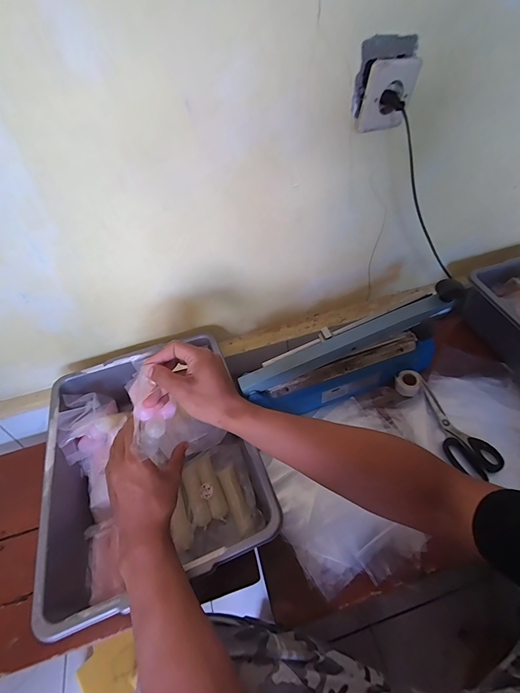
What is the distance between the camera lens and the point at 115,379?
621mm

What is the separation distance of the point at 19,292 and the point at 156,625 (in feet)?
1.645

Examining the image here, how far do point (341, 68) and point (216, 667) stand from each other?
693mm

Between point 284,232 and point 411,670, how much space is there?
84.5cm

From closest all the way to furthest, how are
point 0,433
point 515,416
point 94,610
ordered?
point 94,610 → point 515,416 → point 0,433

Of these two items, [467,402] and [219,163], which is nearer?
[219,163]

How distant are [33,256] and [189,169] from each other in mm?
267

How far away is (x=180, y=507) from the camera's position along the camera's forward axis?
0.525 m

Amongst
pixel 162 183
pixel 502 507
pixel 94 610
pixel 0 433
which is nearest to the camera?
pixel 502 507

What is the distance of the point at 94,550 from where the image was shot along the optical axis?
1.580ft

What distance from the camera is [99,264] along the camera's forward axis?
1.696 ft

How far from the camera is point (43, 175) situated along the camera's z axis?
407 millimetres

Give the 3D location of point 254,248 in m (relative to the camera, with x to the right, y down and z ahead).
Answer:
(-0.009, -0.175, 0.576)

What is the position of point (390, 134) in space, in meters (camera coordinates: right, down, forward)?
(0.201, -0.327, 0.496)

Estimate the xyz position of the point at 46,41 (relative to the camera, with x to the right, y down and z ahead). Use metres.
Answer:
(-0.220, -0.315, 0.332)

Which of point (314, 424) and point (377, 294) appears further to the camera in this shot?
point (377, 294)

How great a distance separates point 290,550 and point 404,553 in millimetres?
168

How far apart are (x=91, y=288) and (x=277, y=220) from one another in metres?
0.337

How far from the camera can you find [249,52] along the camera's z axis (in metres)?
0.386

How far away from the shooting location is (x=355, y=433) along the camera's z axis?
1.251 ft

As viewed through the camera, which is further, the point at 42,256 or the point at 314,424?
the point at 42,256

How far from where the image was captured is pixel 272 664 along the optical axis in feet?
1.188

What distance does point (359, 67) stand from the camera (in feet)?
1.390
